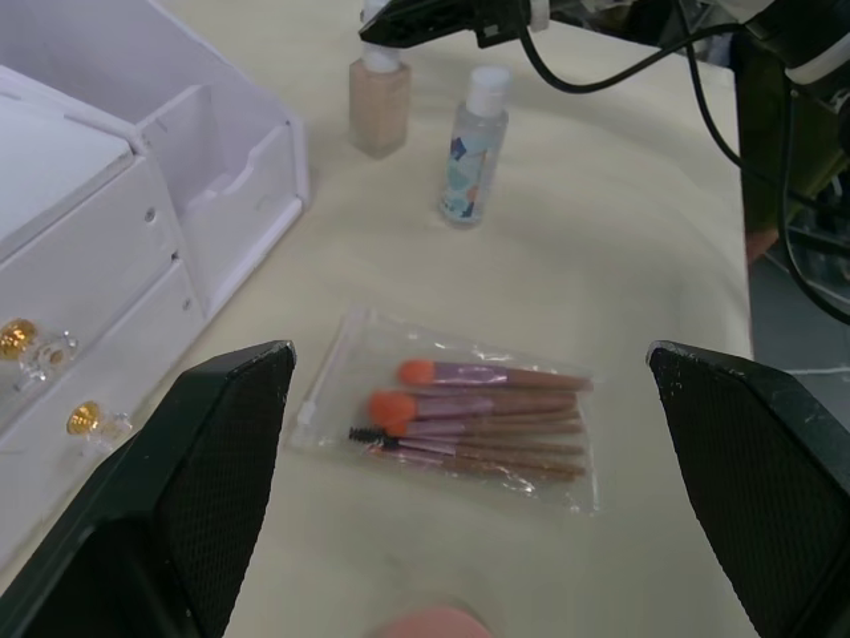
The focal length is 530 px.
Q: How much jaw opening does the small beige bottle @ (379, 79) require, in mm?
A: about 45 mm
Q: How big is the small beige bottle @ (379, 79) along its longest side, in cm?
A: about 8.2 cm
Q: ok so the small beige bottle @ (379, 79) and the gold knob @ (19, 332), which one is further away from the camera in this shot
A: the small beige bottle
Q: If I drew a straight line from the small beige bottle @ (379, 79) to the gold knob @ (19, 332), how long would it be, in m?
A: about 0.278 m
